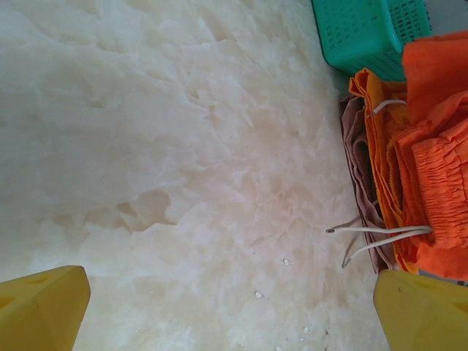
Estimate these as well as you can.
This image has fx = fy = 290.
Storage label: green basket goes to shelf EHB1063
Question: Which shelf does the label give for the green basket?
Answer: The label says the green basket goes to shelf EHB1063.

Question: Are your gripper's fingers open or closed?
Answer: Wide open

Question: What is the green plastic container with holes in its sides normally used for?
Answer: Holding or carrying things

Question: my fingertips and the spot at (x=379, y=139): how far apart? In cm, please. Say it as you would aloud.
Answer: thirty-eight centimetres

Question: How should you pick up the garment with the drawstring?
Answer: Grip a thick fold of the fabric rather than pulling on the loose cord.

